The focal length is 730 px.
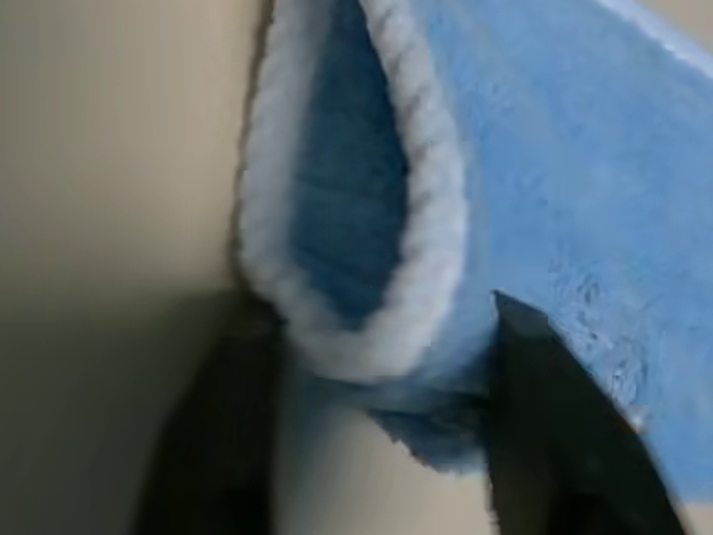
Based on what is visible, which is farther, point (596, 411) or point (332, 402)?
point (332, 402)

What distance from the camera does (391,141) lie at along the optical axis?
0.115m

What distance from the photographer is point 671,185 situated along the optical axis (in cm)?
16.2

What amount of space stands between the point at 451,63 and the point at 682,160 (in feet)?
0.235

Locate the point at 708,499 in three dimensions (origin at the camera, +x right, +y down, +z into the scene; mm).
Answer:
(77, 51, 165)

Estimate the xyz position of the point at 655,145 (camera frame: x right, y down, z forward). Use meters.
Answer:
(0.064, -0.026, 0.159)

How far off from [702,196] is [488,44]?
7.2 centimetres

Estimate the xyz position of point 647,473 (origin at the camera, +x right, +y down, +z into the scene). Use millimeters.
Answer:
(32, 23, 82)

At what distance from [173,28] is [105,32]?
0.47 inches

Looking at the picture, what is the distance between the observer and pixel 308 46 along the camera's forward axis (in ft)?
0.371

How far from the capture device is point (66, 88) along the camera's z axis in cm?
10.8

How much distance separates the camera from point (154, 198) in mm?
117

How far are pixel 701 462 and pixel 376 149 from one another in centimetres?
10.3

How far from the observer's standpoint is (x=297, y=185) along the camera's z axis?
0.110 meters

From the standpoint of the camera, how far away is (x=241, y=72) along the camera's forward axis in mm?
119

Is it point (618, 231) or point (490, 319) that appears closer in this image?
point (490, 319)

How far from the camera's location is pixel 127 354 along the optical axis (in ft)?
0.375

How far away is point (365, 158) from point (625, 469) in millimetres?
58

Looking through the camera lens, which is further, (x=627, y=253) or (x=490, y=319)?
(x=627, y=253)

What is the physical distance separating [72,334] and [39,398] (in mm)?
10

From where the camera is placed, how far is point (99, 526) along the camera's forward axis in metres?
0.111
